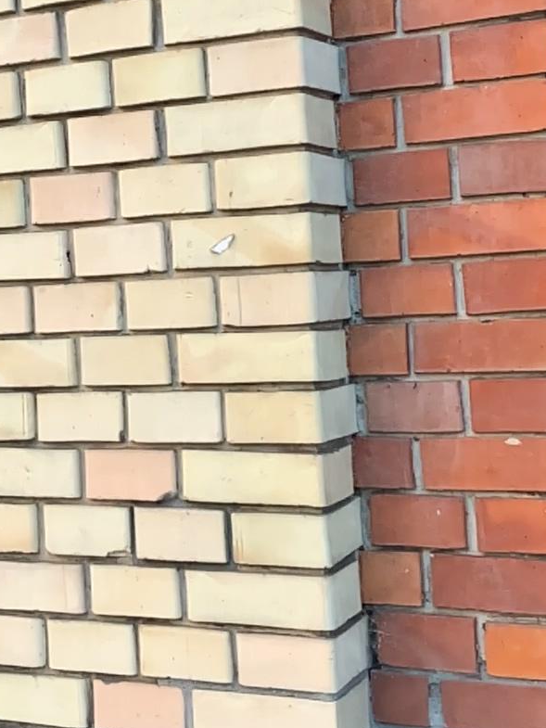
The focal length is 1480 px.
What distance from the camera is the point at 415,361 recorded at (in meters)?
1.82

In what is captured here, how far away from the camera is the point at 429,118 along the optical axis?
1784mm

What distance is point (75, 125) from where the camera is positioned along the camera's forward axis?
5.95 feet

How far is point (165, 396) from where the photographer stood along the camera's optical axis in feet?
5.87

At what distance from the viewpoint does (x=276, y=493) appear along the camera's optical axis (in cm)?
176

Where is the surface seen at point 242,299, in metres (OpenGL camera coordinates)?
(-0.04, 0.08, -1.75)

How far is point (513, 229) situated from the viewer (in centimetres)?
177

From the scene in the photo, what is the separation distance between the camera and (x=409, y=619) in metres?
1.83

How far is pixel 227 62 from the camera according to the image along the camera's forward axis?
1.72 metres

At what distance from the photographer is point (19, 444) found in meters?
1.88
